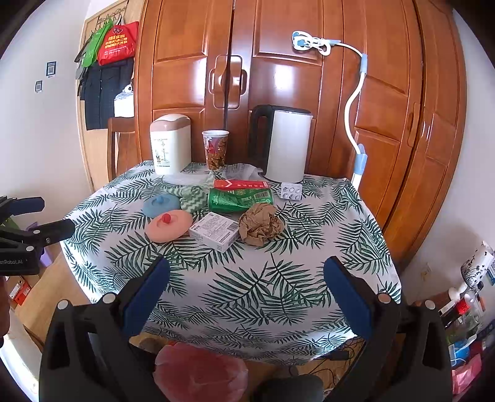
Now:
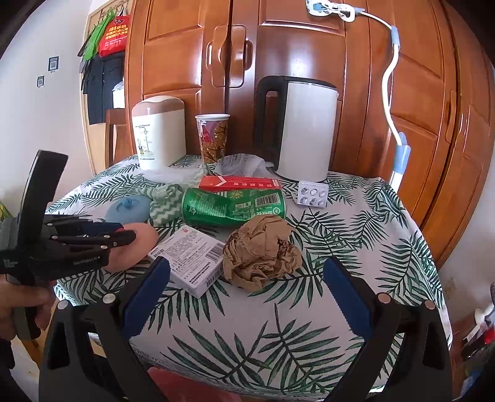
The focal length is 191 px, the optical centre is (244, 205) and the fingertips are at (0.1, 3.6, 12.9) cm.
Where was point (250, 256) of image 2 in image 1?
[255, 224]
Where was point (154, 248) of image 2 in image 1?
[192, 225]
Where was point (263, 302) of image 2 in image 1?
[264, 252]
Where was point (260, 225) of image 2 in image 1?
[259, 207]
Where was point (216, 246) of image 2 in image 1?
[233, 223]
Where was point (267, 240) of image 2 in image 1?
[263, 214]
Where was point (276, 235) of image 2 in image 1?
[268, 212]
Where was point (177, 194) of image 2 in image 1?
[200, 192]
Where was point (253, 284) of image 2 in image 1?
[258, 240]
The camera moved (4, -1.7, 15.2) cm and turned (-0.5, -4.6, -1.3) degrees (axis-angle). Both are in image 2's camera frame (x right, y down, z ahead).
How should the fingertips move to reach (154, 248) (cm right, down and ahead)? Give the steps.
In image 1: (192, 225)
Lens distortion: too large to triangulate
Depth: about 20.6 cm
Right of the camera: about -10.7 cm
Down from the camera: about 5.2 cm
From the fingertips = (right, down, depth) - fingertips = (-10.7, 5.2, 20.6) - (0.1, 3.6, 12.9) = (-10.8, 1.6, 7.7) cm
If I closed now, would that point be between the fingertips? no
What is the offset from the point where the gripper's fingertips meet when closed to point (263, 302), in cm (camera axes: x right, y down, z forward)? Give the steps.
In image 1: (264, 252)
Lens distortion: too large to triangulate
Depth: about 17.5 cm
Right of the camera: about 1.9 cm
Down from the camera: about 9.8 cm
From the fingertips = (right, down, depth) - fingertips = (1.9, 9.8, 17.5) - (0.1, 3.6, 12.9) = (1.8, 6.2, 4.6) cm
If I closed now, would that point be between the fingertips? no
